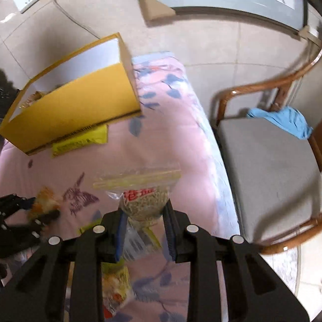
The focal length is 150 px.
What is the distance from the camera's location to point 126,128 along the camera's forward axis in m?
0.281

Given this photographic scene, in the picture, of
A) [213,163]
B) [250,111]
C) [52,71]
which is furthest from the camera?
[250,111]

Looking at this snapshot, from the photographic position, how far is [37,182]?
0.258m

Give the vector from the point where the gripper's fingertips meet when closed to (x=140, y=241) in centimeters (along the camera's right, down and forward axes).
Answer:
(-1.4, 6.9, 5.2)

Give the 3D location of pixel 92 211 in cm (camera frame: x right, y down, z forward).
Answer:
(-10.5, 7.9, 21.0)

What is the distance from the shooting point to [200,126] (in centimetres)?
26.2

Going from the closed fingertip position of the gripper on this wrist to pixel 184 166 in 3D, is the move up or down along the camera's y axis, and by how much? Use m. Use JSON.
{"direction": "up", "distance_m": 0.029}

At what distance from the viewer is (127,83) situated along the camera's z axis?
0.809 ft

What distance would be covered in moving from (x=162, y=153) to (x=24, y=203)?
0.253m

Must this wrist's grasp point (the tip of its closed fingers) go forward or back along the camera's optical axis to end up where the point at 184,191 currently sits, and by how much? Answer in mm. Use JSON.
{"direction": "forward", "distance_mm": 78}

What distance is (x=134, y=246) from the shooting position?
0.584 ft

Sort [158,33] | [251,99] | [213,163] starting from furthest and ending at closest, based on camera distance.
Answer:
[251,99] > [158,33] > [213,163]

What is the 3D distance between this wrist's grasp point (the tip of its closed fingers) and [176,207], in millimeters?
80

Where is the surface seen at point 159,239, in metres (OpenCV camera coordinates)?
(0.001, 0.102, 0.180)

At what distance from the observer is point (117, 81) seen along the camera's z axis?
9.31 inches

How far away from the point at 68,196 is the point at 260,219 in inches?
20.18

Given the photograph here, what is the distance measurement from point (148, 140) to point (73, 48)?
459 millimetres

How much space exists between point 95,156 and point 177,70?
314mm

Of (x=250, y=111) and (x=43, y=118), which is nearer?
(x=43, y=118)

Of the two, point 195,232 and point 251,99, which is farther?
point 251,99

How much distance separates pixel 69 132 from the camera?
0.308m

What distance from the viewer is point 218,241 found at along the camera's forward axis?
0.070 meters

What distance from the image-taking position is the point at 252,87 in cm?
46.5

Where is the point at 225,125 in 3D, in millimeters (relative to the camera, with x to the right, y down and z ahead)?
(260, -138, 557)

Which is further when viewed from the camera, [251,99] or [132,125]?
[251,99]

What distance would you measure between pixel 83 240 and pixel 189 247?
5.1 centimetres

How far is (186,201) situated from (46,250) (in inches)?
6.97
